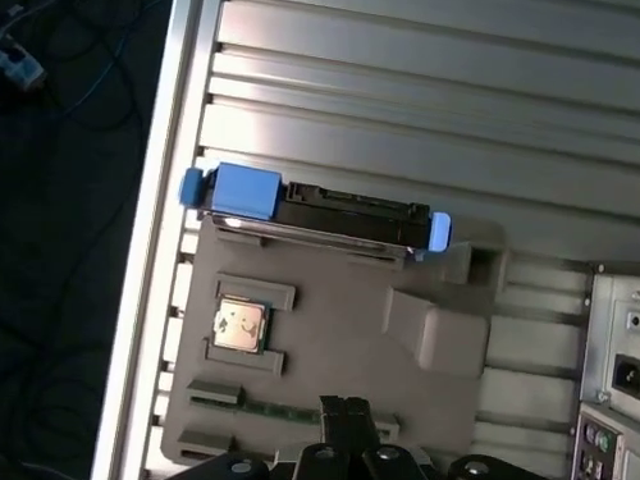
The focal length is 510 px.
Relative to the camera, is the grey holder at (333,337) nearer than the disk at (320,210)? No.
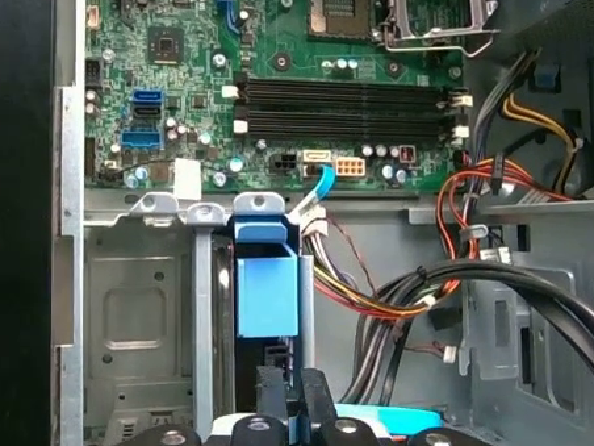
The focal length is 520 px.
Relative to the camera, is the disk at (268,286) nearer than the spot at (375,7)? Yes.
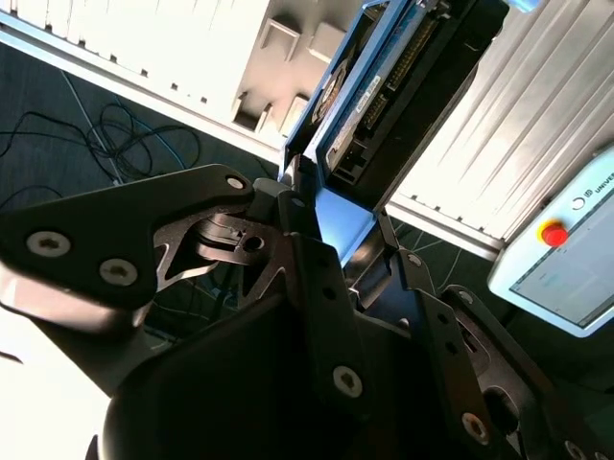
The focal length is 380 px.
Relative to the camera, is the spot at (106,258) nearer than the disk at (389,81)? Yes.
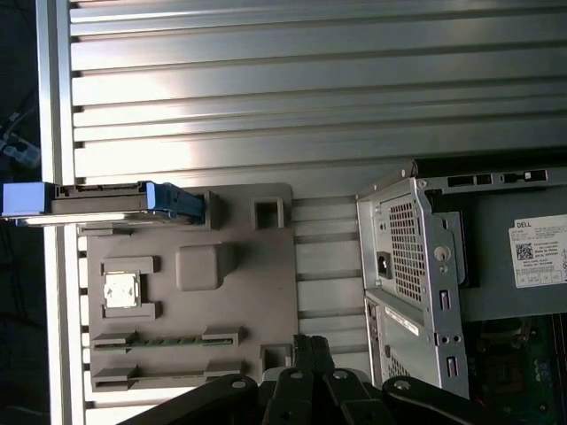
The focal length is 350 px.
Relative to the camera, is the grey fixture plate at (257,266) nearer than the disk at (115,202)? No.
